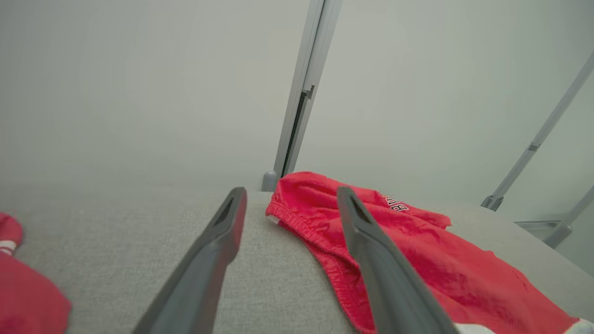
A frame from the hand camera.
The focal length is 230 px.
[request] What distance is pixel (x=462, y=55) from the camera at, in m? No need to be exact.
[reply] Depth: 0.63 metres.
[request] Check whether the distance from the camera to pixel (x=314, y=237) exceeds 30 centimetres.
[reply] no
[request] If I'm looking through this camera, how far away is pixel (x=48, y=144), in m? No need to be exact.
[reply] The depth is 0.50 metres.
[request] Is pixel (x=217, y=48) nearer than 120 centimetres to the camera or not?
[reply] yes
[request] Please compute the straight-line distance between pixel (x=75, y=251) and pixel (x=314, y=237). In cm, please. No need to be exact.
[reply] Best guess: 23 centimetres.
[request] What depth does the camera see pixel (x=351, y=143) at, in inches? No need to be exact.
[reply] I'd estimate 28 inches.
